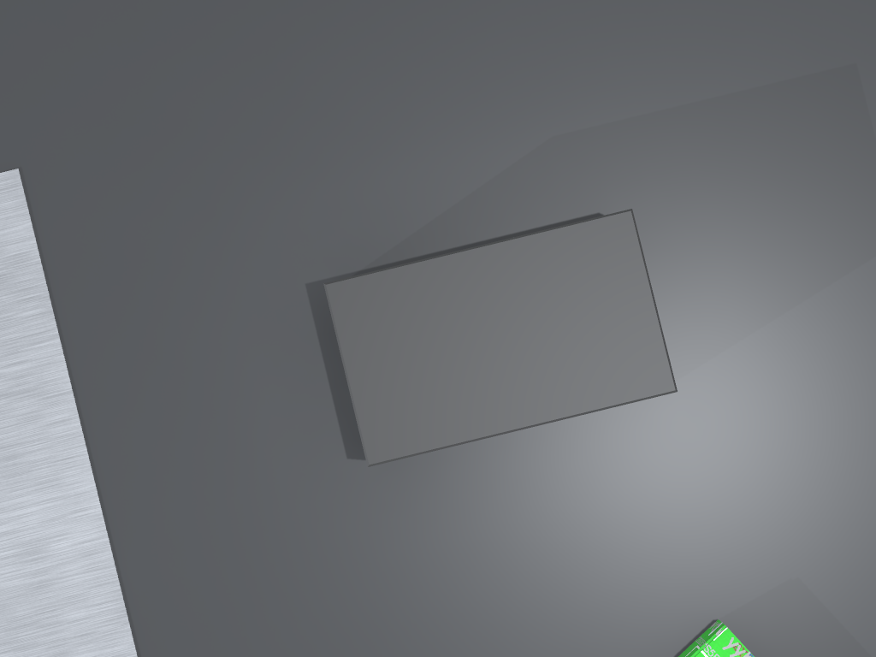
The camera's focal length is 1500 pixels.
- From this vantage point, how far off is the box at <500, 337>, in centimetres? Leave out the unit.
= 56.0
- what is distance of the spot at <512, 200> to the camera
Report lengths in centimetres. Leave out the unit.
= 60.6
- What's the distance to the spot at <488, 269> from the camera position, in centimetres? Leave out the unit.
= 56.0
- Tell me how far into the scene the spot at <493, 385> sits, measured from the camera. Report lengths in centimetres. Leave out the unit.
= 55.9
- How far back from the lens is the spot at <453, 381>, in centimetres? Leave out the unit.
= 55.9
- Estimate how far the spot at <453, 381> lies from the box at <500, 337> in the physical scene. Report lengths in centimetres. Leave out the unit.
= 2.4
